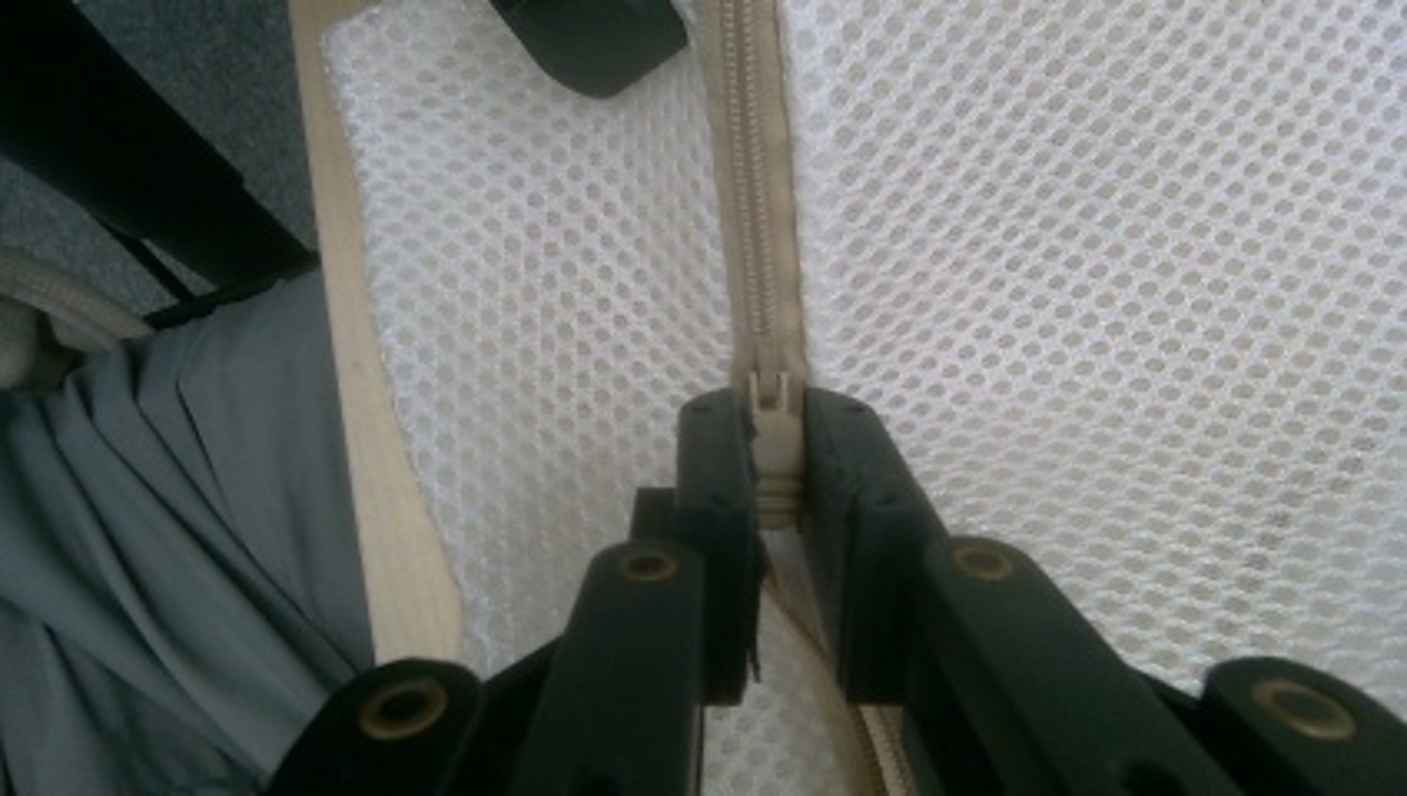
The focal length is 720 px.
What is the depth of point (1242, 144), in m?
0.127
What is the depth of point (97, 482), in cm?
20.7
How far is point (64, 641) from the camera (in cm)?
18.7
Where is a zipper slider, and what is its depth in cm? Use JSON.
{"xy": [774, 393], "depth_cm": 9.8}
